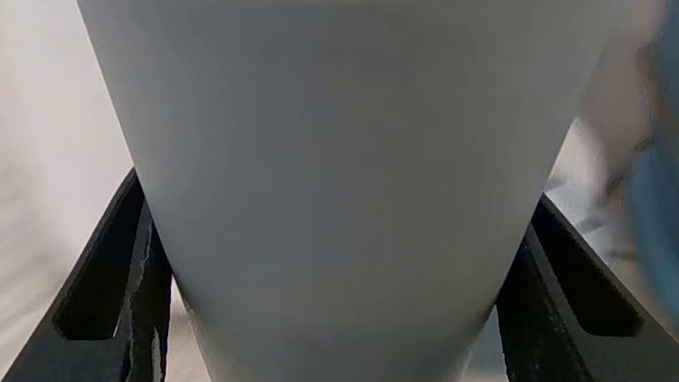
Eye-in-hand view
Question: I'd like the distance from the camera to the point at column 0, row 281. Roughly is fine.
Answer: about 13 in

Question: How much distance separates the camera from the point at column 25, row 6? Roughly is fine.
Answer: about 9 in

Question: How far does the point at column 665, row 173 sit from the point at column 71, row 195? Roughly is fine.
Answer: about 36 in

